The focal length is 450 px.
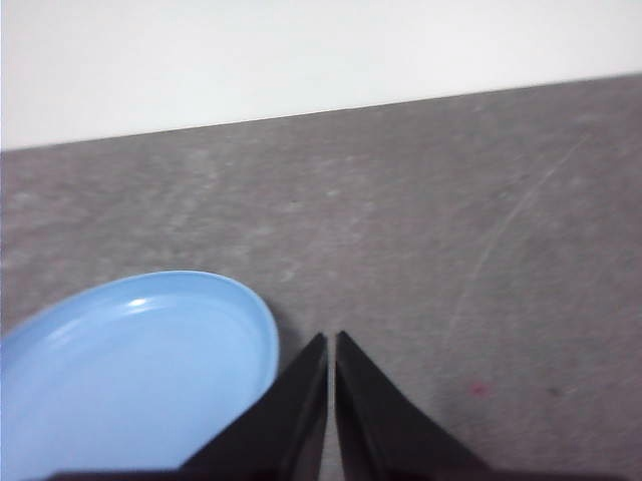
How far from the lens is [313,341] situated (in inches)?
4.54

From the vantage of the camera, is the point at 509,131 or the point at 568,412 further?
the point at 509,131

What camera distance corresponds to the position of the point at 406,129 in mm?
581

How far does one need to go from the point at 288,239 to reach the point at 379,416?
0.322m

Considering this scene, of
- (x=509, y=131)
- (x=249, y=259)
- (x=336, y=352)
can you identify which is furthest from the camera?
(x=509, y=131)

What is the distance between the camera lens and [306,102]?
679 millimetres

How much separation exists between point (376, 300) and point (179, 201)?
0.281 m

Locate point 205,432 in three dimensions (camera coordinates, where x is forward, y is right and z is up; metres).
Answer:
(0.240, -0.065, -0.102)

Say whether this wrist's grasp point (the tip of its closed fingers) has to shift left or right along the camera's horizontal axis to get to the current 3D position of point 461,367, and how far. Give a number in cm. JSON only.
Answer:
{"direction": "right", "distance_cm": 7.4}

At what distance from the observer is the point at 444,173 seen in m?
0.460

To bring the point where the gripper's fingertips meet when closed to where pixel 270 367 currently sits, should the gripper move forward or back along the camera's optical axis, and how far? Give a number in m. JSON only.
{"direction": "forward", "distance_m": 0.119}

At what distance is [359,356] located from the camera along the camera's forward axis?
0.105 m

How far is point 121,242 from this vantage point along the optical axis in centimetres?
43.9

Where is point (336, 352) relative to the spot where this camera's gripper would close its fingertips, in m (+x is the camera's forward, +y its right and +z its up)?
(-0.013, 0.001, 0.002)

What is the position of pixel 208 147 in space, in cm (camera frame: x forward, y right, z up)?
(63.5, -16.9, 12.8)

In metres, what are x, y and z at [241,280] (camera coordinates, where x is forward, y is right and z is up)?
(0.356, -0.069, -0.032)

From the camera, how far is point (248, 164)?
1.830 feet

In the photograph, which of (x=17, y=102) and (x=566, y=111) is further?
(x=17, y=102)

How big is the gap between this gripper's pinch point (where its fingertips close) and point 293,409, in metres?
0.041

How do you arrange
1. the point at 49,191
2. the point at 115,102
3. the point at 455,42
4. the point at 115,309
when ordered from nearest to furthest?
1. the point at 115,309
2. the point at 49,191
3. the point at 455,42
4. the point at 115,102

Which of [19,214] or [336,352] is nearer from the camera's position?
[336,352]

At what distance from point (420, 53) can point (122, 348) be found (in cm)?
54.1

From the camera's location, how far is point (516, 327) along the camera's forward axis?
10.79 inches

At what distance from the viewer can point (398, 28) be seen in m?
0.619

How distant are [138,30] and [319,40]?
0.822 ft

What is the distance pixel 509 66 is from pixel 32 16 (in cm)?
66.7

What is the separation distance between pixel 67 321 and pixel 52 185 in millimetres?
354
